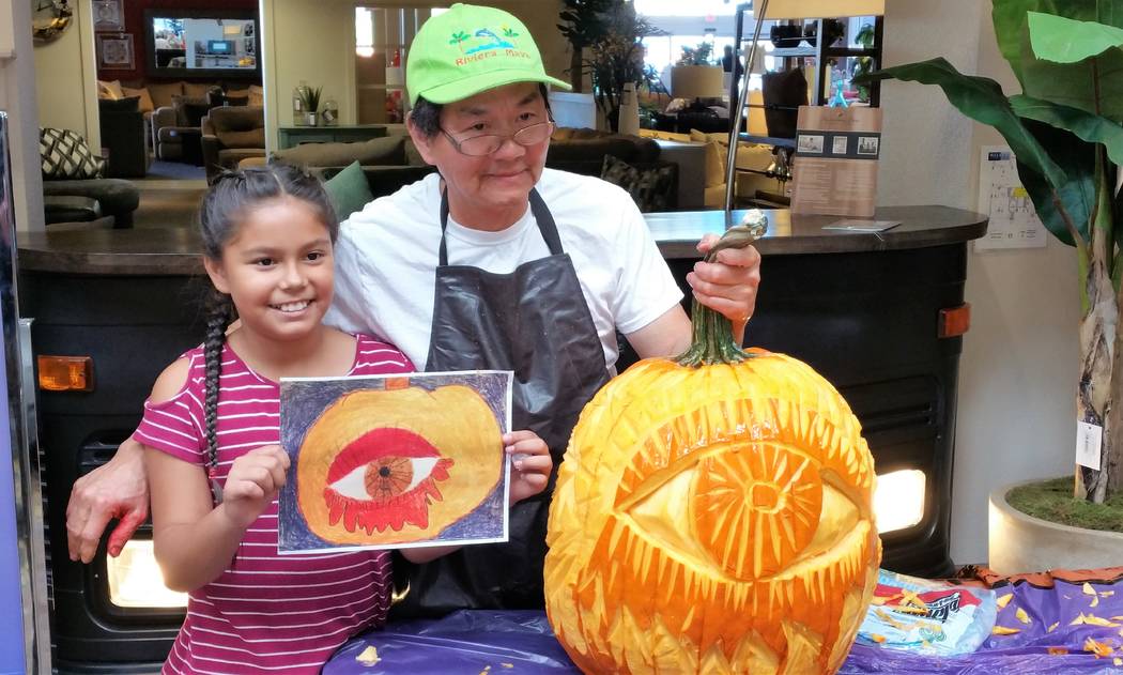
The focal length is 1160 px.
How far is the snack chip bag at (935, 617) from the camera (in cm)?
159.5
